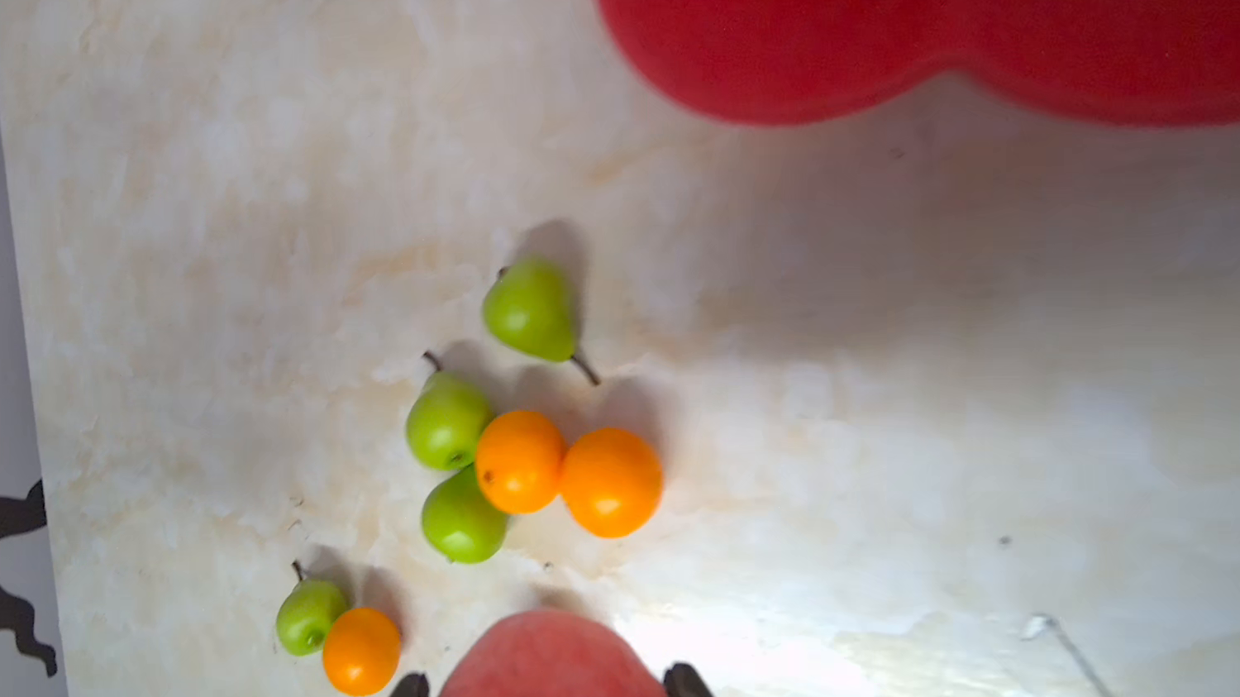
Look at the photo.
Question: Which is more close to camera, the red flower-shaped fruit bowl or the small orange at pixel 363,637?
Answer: The red flower-shaped fruit bowl

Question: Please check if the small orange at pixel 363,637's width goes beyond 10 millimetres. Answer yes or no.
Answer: Yes

